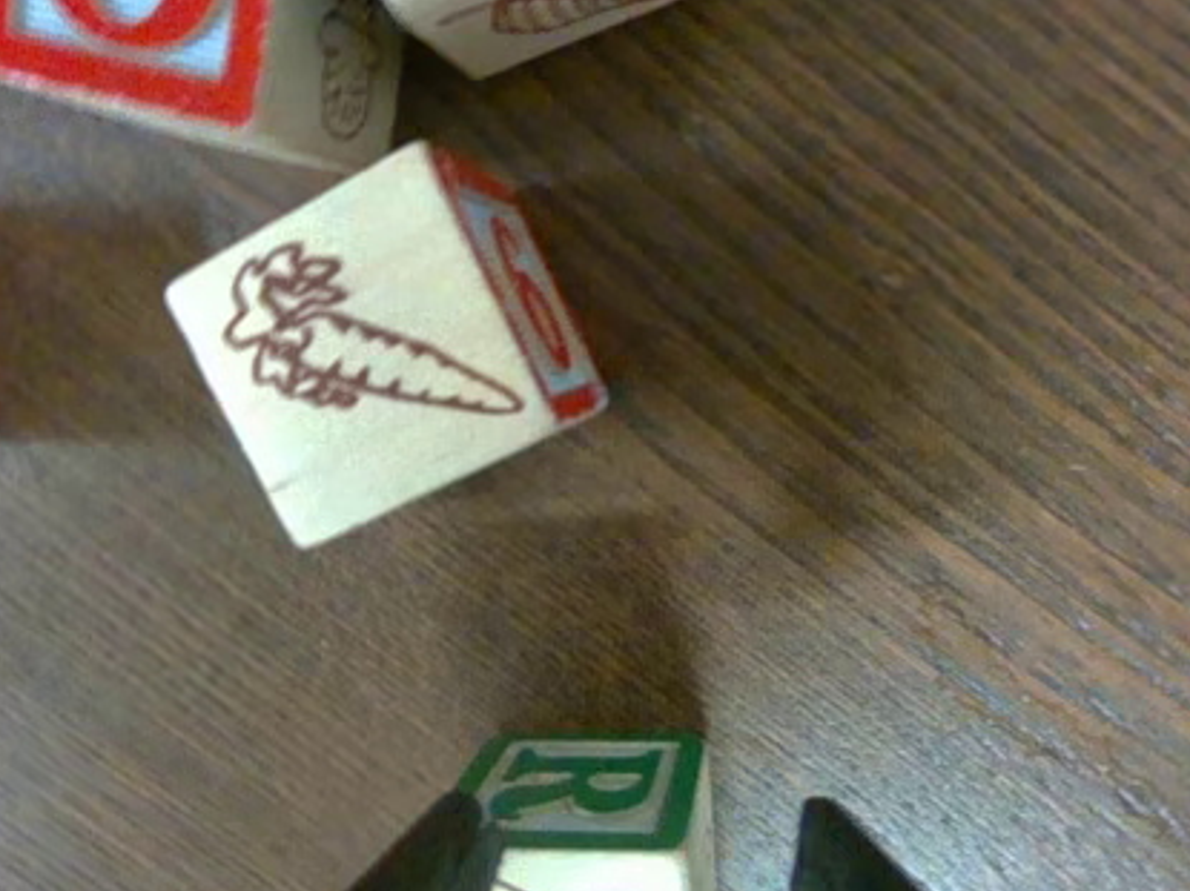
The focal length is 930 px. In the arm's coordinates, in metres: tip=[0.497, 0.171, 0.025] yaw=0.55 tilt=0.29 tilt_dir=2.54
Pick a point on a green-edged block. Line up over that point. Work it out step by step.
Green-edged block: pixel (574, 792)
Going straight down, the gripper lands at: (634, 833)
Error right in the picture ≈ -0.008 m
Error up in the picture ≈ -0.002 m
Picture right, in the arm's axes = (cos(yaw), sin(yaw)) = (cos(0.55), sin(0.55)) = (0.853, 0.523)
Picture up, in the arm's axes = (-sin(yaw), cos(yaw)) = (-0.523, 0.853)
Move = error right × picture right + error up × picture up = -0.008 × (0.853, 0.523) + (-0.002) × (-0.523, 0.853) = (-0.006, -0.006) m
New position = tip + move = (0.497, 0.171) + (-0.006, -0.006) = (0.491, 0.165) m
Length of the move = √((-0.006)² + (-0.006)²) = 0.008 m
Already lined up (within 0.02 m)? 0.008 < 0.02, so yes
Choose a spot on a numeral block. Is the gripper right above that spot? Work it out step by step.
Numeral block: pixel (377, 322)
Going straight down, the gripper lands at: (634, 833)
Error right in the picture ≈ -0.024 m
Error up in the picture ≈ 0.052 m
Picture right, in the arm's axes = (cos(yaw), sin(yaw)) = (cos(0.55), sin(0.55)) = (0.853, 0.523)
Picture up, in the arm's axes = (-sin(yaw), cos(yaw)) = (-0.523, 0.853)
Move = error right × picture right + error up × picture up = -0.024 × (0.853, 0.523) + 0.052 × (-0.523, 0.853) = (-0.048, 0.032) m
New position = tip + move = (0.497, 0.171) + (-0.048, 0.032) = (0.449, 0.203) m
Length of the move = √((-0.048)² + 0.032²) = 0.058 m
Lined up (within 0.02 m)? 0.058 ≥ 0.02, so no
